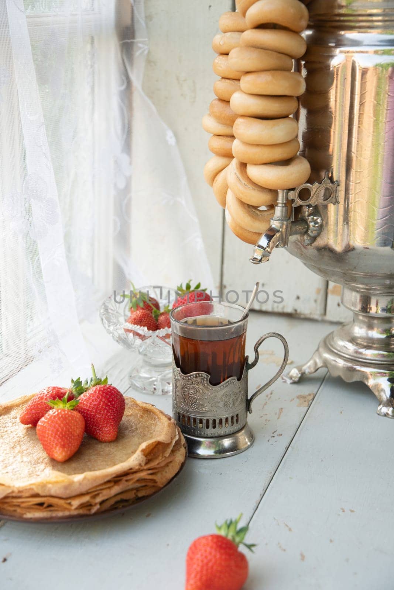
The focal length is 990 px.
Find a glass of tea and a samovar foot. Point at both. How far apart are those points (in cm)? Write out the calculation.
Glass of tea: at (209, 340), depth ≈ 92.3 cm
Samovar foot: at (305, 368), depth ≈ 110.3 cm
Offset in the image plane ≈ 11.6 cm
Depth offset = 110.3 - 92.3 = 18.0 cm
Distance = √(offset in the image plane² + depth offset²) = √(11.6² + 18.0²) = 21.4 cm
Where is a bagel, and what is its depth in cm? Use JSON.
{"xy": [263, 105], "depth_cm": 90.8}
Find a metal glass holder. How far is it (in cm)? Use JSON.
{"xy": [217, 408], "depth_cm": 93.5}
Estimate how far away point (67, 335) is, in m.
1.045
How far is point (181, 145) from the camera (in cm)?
130.3
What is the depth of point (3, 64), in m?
0.933
